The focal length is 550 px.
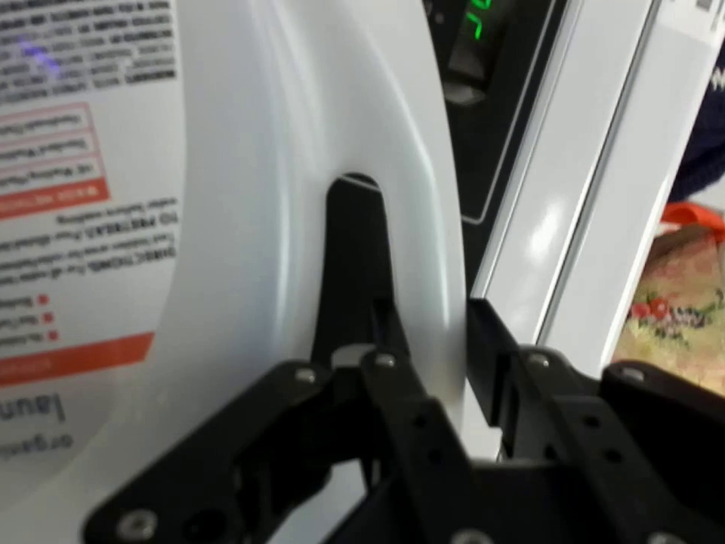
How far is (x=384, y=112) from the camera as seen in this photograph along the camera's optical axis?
15.4 centimetres

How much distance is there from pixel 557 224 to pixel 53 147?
0.640 ft

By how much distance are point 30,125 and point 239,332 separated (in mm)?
71

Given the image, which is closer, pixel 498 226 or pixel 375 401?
pixel 375 401

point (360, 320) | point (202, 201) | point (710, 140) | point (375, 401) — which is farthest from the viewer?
point (710, 140)

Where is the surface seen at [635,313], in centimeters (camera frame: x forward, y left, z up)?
(46.1, -21.9, -3.4)

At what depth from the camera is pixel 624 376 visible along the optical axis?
123 mm

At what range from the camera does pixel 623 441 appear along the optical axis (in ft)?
0.31

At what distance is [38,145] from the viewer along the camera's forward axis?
0.13 m

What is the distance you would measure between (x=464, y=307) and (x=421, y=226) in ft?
0.09

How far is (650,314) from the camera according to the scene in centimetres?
45.5

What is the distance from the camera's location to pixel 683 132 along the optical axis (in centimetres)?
25.2

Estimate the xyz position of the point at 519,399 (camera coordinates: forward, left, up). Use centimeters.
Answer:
(12.4, -3.4, -2.8)

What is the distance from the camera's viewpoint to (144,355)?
140 millimetres

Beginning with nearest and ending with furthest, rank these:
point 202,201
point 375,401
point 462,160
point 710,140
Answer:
point 375,401 < point 202,201 < point 462,160 < point 710,140

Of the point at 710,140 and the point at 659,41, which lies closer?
the point at 659,41

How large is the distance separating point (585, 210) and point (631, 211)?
2.2 centimetres

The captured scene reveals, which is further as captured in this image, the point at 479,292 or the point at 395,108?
the point at 479,292

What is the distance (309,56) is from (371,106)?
0.070 feet

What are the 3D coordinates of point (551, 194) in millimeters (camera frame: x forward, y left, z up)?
(242, -80, 33)

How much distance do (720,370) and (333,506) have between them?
38.4 centimetres

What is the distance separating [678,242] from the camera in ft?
1.61

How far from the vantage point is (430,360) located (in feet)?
0.52
